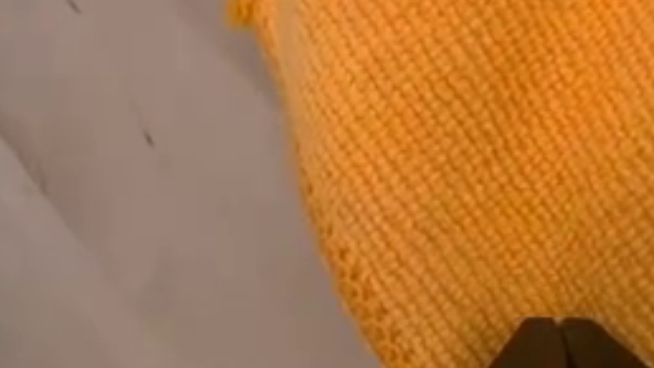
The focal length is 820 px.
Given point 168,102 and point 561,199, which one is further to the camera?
point 168,102

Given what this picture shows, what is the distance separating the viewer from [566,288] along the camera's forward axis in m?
0.098

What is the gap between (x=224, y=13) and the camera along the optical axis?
14.7 cm

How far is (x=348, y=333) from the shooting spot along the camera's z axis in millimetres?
126

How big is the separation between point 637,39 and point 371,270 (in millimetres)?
46

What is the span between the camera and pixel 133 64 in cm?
15.9

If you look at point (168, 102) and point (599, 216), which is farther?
point (168, 102)

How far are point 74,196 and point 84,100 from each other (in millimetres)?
18

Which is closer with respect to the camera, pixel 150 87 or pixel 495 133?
pixel 495 133

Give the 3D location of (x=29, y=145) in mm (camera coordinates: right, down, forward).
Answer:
(-56, -7, 174)

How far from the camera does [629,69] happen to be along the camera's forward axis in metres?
0.096

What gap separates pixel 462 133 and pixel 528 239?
1.7 cm

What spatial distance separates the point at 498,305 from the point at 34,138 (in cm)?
10.7

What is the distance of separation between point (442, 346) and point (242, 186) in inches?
1.98

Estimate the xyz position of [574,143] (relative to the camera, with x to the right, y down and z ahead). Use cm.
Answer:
(3.1, -0.5, 9.9)

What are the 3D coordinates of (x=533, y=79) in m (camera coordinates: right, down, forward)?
(0.027, -0.013, 0.103)

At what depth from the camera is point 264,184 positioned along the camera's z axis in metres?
0.139

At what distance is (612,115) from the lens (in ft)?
0.317

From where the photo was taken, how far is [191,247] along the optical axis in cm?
14.7

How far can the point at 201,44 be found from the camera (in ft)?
0.493

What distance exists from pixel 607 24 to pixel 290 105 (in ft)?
0.156
